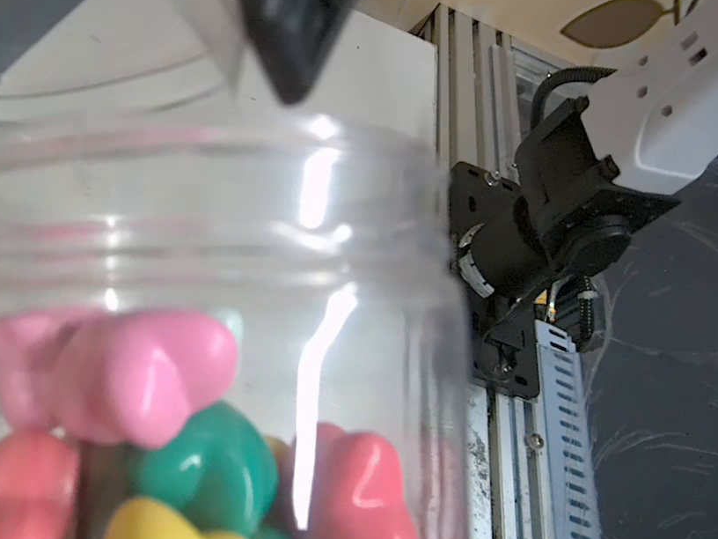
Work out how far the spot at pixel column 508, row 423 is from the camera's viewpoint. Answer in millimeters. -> 474 millimeters.
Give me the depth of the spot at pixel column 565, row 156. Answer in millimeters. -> 434 millimeters.
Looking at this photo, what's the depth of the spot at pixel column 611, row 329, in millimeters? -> 575 millimeters.
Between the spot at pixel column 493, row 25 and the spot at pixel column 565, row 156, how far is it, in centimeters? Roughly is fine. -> 34 centimeters.
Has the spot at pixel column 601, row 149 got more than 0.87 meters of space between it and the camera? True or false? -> False.
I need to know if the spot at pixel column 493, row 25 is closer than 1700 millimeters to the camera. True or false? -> True.
